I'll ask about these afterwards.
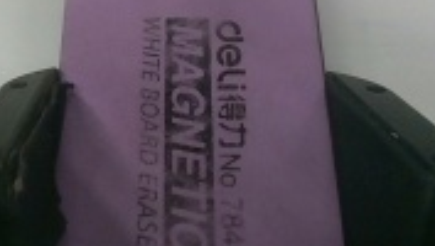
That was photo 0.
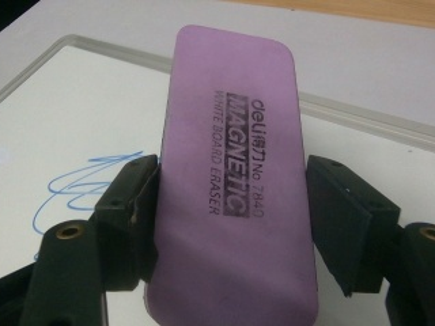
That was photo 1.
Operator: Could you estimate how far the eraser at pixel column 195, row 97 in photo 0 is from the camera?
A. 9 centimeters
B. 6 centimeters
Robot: A
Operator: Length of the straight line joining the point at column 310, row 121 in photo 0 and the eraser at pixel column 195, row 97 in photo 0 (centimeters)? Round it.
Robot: 2 centimeters.
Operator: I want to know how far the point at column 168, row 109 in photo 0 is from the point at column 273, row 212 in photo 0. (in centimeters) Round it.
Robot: 2 centimeters.
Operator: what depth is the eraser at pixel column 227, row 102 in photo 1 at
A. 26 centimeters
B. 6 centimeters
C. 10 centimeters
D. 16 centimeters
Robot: C
